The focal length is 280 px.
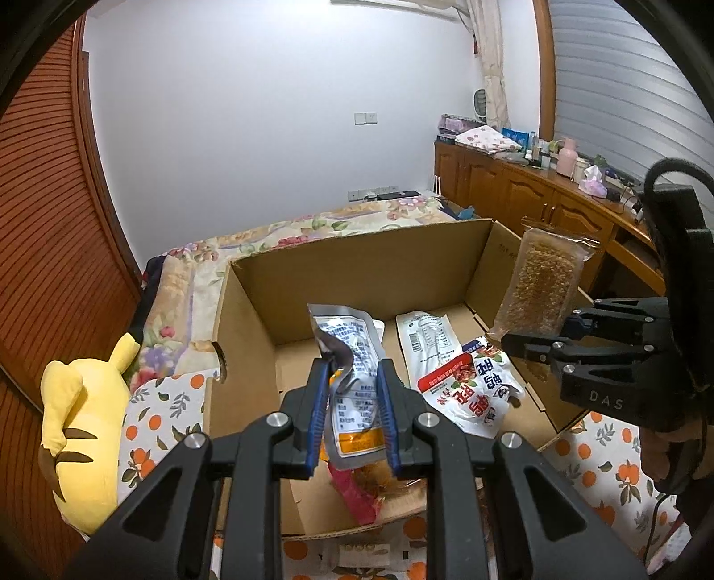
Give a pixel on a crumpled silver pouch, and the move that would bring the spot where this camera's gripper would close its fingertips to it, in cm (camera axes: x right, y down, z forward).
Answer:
(352, 339), offset (-0.1, -1.5, -0.8)

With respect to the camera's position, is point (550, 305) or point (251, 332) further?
point (251, 332)

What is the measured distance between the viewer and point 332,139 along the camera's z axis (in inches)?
66.48

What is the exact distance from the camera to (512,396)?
242 millimetres

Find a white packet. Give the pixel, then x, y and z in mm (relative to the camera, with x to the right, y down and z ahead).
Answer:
(428,344), at (79, 52, 291)

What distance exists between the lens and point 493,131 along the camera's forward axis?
4.820ft

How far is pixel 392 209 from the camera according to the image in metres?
1.289

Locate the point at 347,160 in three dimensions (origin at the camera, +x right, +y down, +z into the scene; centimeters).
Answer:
(-6.0, -98.8, 182.1)

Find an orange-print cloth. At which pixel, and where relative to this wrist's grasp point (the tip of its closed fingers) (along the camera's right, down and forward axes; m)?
[165, 414], offset (-0.220, 0.102, 0.109)

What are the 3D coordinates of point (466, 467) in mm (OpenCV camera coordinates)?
(27, 41, 53)

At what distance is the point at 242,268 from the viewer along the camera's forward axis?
253 mm

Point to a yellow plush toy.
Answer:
(85, 428)

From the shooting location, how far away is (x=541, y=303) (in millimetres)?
156

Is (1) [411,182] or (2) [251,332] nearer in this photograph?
(2) [251,332]

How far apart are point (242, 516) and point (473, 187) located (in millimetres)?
2019

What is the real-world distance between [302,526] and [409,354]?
20.8 centimetres

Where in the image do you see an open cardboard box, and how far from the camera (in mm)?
(357, 258), 281 mm

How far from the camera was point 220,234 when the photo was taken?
71.86 inches

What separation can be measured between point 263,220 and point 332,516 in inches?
78.28

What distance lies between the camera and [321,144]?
5.542ft

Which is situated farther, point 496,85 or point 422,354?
point 496,85

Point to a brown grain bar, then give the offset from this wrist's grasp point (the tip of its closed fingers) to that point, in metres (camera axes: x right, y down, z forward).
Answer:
[541,286], offset (0.127, -0.042, 0.025)

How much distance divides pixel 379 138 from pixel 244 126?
96.6 cm
